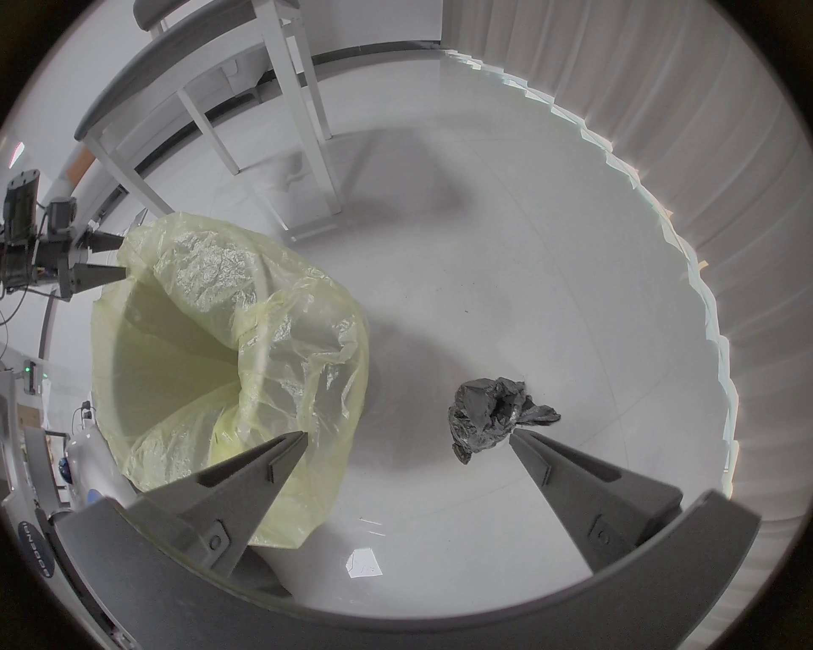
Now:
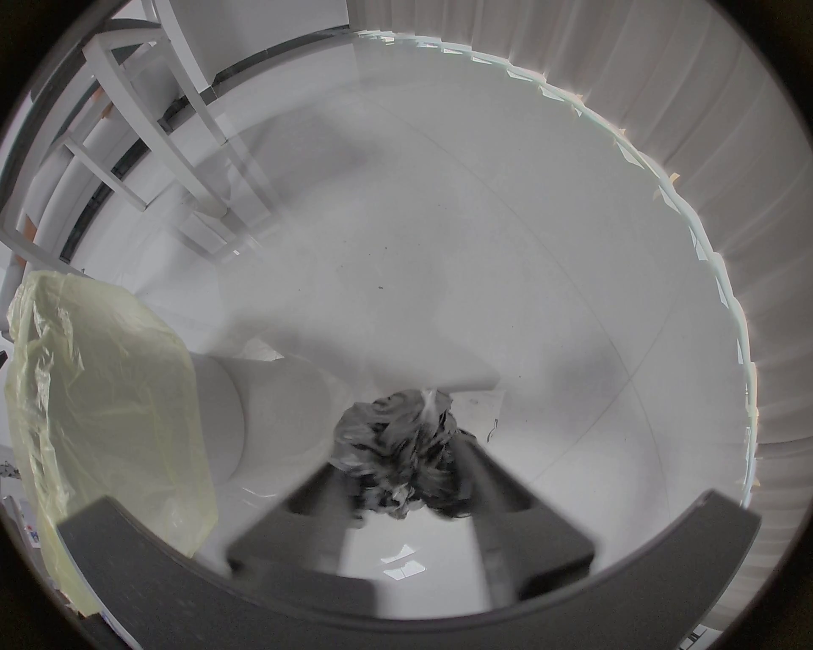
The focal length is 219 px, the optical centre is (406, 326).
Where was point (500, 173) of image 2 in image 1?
[561, 242]
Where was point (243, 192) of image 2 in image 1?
[356, 196]
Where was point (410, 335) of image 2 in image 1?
[480, 350]
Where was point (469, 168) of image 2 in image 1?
[539, 233]
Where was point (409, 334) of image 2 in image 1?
[479, 349]
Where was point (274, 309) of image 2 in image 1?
[382, 305]
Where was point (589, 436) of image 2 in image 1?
[580, 450]
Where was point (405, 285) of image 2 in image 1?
[482, 314]
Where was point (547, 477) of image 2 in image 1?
hidden
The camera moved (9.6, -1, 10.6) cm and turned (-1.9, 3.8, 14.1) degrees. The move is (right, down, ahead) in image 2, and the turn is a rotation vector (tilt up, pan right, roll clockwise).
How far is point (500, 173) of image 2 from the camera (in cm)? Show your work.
Same point in image 1: (561, 242)
Lens distortion: too large to triangulate
Estimated depth ≈ 30.9 cm
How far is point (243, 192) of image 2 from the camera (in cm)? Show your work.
Same point in image 1: (356, 196)
Lens distortion: too large to triangulate
Estimated depth ≈ 31.6 cm
